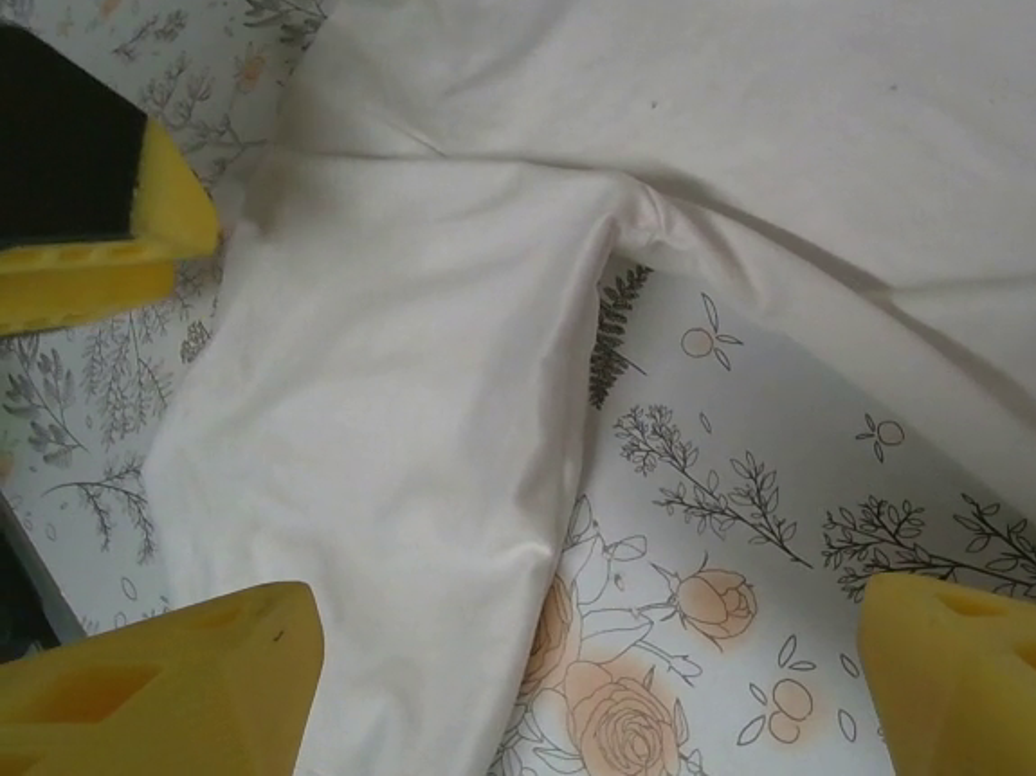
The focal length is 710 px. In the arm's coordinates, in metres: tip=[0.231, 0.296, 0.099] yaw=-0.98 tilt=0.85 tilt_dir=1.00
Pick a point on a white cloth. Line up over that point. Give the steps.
White cloth: at (890, 108)
Going straight down, the gripper lands at: (735, 594)
Error right in the picture ≈ 0.052 m
Error up in the picture ≈ 0.118 m
Picture right, in the arm's axes = (cos(yaw), sin(yaw)) = (cos(-0.98), sin(-0.98)) = (0.557, -0.830)
Picture up, in the arm's axes = (-sin(yaw), cos(yaw)) = (0.830, 0.557)
Move = error right × picture right + error up × picture up = 0.052 × (0.557, -0.830) + 0.118 × (0.830, 0.557) = (0.127, 0.023) m
Target = tip + move = (0.231, 0.296) + (0.127, 0.023) = (0.358, 0.319) m
Length of the move = √(0.127² + 0.023²) = 0.129 m
Lined up to begin with (within 0.02 m)? 0.129 ≥ 0.02, so no
